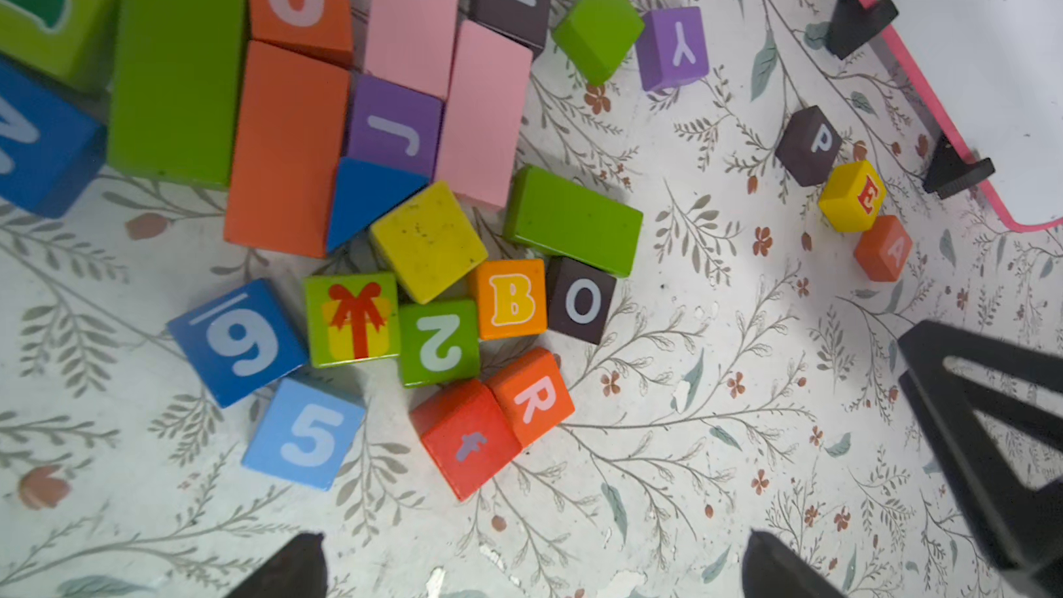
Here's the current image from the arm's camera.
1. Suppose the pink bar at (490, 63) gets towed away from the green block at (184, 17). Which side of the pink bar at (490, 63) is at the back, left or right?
left
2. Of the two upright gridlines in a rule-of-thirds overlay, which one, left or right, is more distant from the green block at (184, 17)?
right
